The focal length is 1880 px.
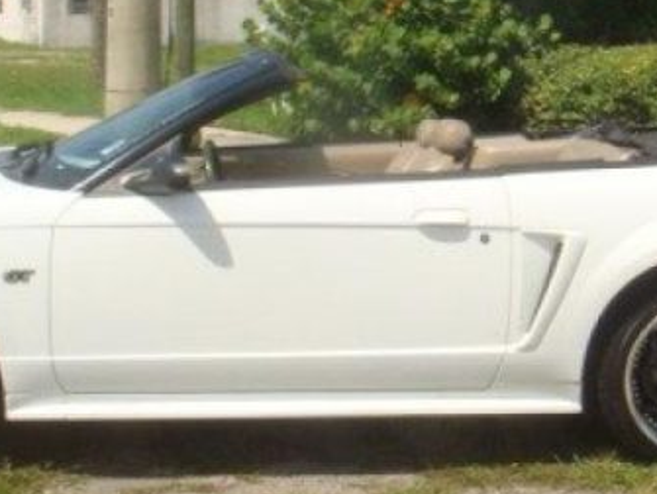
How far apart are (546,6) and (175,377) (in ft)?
49.0

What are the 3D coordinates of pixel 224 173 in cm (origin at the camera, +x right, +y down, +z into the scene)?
(-37, -26, 672)

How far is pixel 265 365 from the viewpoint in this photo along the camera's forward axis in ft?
19.6

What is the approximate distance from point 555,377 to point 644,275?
433mm

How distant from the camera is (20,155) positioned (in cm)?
676

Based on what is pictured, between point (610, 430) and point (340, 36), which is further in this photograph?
point (340, 36)

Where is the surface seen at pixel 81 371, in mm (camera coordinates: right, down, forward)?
(-778, 392, 5943)

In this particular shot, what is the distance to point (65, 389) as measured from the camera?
19.6 feet

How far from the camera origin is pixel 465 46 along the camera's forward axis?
15961 millimetres

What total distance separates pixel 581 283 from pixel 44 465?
1.85 metres

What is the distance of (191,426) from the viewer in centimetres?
676

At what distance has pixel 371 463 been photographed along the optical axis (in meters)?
6.30

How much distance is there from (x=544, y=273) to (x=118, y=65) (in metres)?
4.35

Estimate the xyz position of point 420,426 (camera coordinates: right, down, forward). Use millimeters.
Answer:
(332, 646, 6788)

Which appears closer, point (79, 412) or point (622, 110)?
point (79, 412)

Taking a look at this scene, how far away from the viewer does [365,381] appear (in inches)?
236

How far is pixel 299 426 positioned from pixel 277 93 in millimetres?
1247

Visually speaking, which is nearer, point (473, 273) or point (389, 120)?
point (473, 273)

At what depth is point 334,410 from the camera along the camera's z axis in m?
6.00

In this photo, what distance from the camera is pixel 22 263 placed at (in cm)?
593

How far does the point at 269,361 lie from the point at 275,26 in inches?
373
